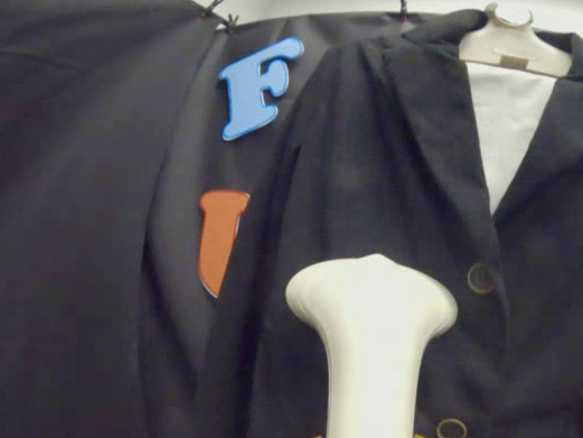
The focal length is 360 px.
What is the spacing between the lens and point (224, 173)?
3.052ft

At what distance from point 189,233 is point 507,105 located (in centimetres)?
79.3

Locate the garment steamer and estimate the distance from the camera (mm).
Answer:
(369, 391), 107 mm

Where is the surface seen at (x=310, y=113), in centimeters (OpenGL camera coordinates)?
(1.3, 11.6, -33.3)

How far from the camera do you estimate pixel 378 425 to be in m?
0.098

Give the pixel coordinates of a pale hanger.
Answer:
(516, 48)

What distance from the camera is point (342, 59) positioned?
34.6 centimetres

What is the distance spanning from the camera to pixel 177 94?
938mm

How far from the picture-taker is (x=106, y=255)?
2.651 ft

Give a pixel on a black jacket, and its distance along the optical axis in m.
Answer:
(575,258), 0.197 m

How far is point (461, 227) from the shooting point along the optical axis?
231 mm

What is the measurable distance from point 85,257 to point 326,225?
72.1 centimetres

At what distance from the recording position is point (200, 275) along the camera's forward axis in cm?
88.3

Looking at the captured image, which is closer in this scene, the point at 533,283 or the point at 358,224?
the point at 533,283

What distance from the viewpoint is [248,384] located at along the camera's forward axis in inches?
10.77

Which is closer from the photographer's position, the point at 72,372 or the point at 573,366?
the point at 573,366

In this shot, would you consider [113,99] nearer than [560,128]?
No

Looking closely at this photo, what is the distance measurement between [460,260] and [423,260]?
2.6 centimetres

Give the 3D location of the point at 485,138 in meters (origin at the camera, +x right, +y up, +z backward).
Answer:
(0.153, 0.085, -0.264)

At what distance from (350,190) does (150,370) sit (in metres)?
0.886

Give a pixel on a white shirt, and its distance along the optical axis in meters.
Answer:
[507,129], 0.258 meters
